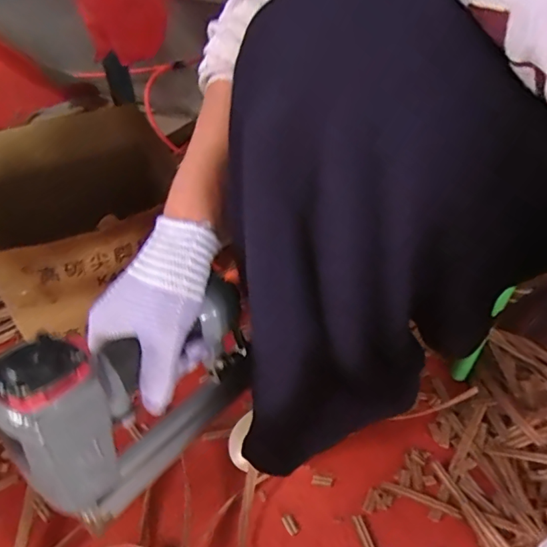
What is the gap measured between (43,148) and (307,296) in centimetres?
62.8

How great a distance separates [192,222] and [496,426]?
1.685 feet

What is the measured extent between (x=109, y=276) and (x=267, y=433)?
0.326 metres

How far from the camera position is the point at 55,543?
1.614 feet

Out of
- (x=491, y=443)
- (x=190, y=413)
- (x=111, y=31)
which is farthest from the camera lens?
(x=491, y=443)

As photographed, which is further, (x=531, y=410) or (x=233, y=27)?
(x=531, y=410)

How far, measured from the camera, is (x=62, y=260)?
1.819 feet

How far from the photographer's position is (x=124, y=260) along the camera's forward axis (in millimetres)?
603

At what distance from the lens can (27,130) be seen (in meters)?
0.700

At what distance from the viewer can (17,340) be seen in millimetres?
740

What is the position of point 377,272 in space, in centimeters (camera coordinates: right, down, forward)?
(6.2, 0.1, 30.0)

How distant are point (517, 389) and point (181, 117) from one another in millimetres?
916

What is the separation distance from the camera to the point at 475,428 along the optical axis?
0.636m

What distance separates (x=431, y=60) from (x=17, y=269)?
0.473 m

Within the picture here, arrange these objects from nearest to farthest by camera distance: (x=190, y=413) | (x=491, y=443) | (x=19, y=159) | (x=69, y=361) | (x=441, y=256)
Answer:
1. (x=69, y=361)
2. (x=441, y=256)
3. (x=190, y=413)
4. (x=491, y=443)
5. (x=19, y=159)

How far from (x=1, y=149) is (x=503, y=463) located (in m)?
0.796

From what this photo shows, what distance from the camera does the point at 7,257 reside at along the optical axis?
1.699ft

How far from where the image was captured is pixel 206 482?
0.564 meters

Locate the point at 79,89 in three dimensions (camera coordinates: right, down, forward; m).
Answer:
(-0.489, -0.456, 1.223)

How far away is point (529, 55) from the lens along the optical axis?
22.0cm

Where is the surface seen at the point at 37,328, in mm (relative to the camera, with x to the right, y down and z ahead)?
(-316, 74, 616)

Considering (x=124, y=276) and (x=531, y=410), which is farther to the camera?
(x=531, y=410)

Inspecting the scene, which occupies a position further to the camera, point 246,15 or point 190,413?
point 190,413
